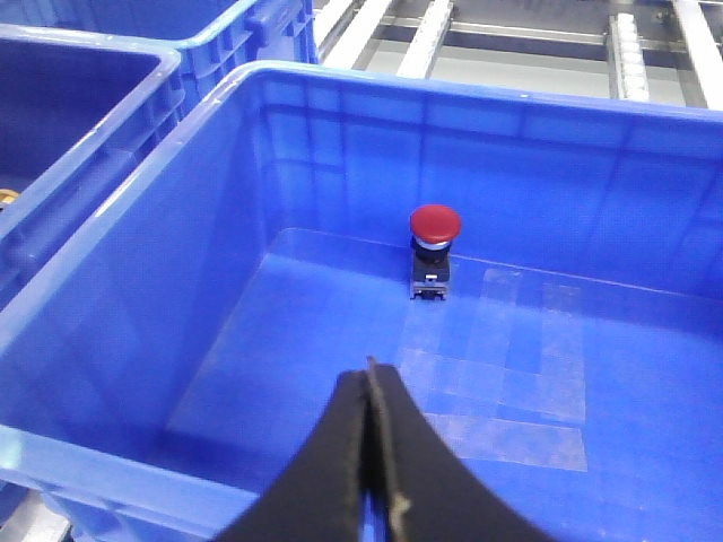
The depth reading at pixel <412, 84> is 15.8 inches.
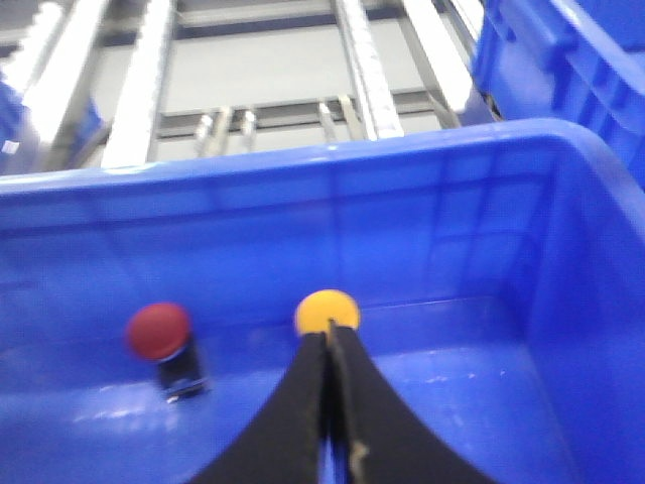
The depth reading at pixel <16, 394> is 14.3 inches.
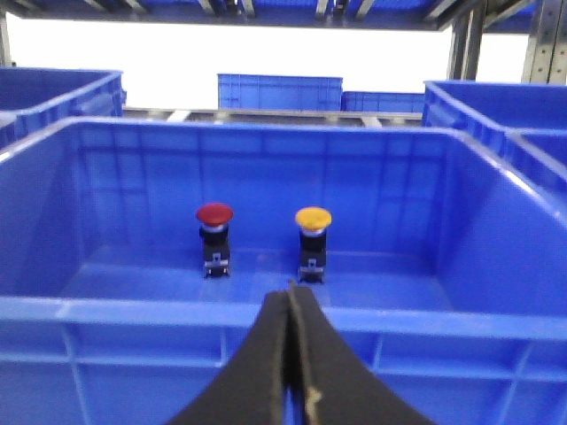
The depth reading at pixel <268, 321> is 3.7 inches.
